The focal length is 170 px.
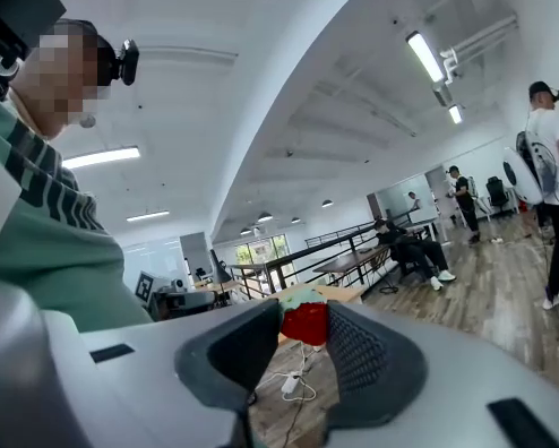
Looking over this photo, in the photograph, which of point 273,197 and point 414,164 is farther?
point 273,197

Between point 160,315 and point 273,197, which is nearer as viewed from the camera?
point 160,315

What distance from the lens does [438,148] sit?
12.981 feet

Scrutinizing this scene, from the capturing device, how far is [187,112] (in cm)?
252.7

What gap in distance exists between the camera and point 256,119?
1.379 m

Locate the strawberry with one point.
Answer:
(306, 322)

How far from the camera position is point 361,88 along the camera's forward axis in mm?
2472

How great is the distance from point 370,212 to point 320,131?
357.5 centimetres

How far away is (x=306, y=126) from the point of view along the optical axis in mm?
3716

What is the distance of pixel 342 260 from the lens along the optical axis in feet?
7.367

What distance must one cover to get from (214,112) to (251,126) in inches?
75.09

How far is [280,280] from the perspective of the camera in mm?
2055

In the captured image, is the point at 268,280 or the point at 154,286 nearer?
the point at 154,286

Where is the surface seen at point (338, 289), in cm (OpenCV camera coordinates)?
(42.1, 47.7, 114.1)

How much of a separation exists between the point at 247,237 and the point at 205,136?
16.379 feet

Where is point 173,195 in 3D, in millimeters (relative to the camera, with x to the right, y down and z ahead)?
(-3696, -973, 5524)

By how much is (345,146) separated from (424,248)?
4.401 meters

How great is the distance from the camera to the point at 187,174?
462.1 cm
